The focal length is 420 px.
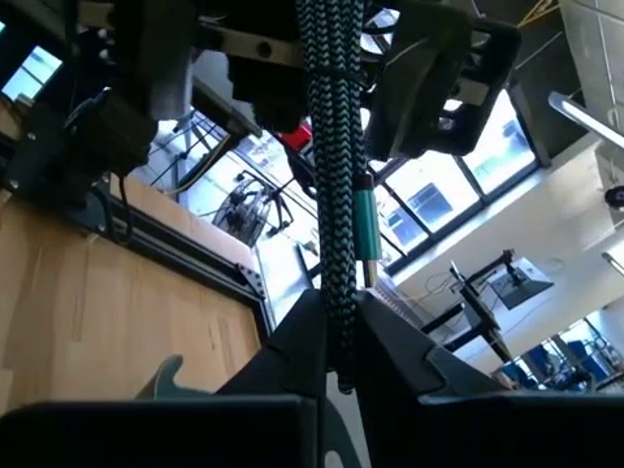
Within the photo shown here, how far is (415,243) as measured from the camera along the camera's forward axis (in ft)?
16.340

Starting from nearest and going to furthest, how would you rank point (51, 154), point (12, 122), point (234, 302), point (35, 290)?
1. point (35, 290)
2. point (51, 154)
3. point (12, 122)
4. point (234, 302)

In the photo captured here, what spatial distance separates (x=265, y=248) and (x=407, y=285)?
220.2 centimetres

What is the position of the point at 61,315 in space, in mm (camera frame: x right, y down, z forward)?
(-257, 83, 422)

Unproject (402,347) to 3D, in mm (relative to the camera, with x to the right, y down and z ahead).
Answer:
(16, 20, 74)

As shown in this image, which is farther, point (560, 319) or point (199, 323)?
point (560, 319)

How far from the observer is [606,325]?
15.094 feet

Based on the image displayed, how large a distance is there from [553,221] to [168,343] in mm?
5184

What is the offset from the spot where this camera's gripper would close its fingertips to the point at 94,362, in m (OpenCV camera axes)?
(-0.229, 0.111, 0.309)

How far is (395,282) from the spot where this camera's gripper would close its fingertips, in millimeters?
4819

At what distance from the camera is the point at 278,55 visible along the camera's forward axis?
17.9cm

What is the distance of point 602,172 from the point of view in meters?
4.630

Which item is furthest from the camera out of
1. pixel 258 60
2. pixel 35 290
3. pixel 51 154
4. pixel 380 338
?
pixel 51 154

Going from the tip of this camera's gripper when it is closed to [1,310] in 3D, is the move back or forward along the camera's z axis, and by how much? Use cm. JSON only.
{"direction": "forward", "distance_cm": 26.5}

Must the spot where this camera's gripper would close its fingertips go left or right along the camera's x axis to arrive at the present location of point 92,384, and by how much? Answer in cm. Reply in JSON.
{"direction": "left", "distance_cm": 22.2}

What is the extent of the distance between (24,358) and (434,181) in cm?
474.8

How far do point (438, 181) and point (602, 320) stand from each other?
2344 millimetres

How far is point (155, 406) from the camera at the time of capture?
35 mm

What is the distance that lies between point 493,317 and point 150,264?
119.38 inches

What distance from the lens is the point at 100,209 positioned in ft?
1.770

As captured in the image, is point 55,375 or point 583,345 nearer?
point 55,375

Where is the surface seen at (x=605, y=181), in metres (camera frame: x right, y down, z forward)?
(3.215, -0.578, 4.661)

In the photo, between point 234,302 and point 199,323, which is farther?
point 234,302

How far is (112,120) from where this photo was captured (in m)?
0.445

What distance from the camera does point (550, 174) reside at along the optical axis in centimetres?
463.5

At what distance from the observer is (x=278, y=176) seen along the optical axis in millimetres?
3608

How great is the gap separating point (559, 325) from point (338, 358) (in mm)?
5702
